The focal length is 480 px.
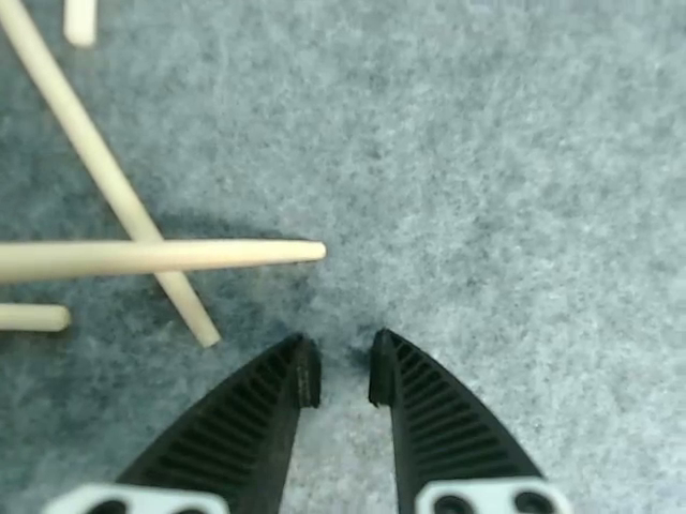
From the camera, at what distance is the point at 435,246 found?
116 millimetres

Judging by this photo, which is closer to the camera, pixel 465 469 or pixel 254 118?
pixel 465 469

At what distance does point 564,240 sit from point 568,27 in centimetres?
5.0

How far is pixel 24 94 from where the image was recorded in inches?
4.10

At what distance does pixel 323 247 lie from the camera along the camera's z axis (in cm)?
11.3

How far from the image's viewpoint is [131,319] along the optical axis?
0.111 m

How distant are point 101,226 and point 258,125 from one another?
42 millimetres

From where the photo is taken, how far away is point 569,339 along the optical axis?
0.397ft

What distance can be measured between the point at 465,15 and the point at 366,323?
7.5 cm

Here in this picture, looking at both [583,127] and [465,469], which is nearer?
[465,469]

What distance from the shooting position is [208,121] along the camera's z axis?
4.28 inches

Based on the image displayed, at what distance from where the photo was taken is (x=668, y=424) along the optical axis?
4.92 inches

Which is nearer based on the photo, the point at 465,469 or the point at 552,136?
the point at 465,469

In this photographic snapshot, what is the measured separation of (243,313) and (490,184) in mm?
66

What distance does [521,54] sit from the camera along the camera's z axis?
11.3cm

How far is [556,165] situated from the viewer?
11.6 centimetres

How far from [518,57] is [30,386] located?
0.136 metres

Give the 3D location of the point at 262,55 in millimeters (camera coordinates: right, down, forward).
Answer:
(-21, -45, 108)

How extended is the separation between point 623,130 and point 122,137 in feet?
0.382

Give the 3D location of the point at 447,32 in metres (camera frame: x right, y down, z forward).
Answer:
(0.021, -0.051, 0.111)

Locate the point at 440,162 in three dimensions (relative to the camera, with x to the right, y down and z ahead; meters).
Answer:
(0.020, -0.023, 0.114)
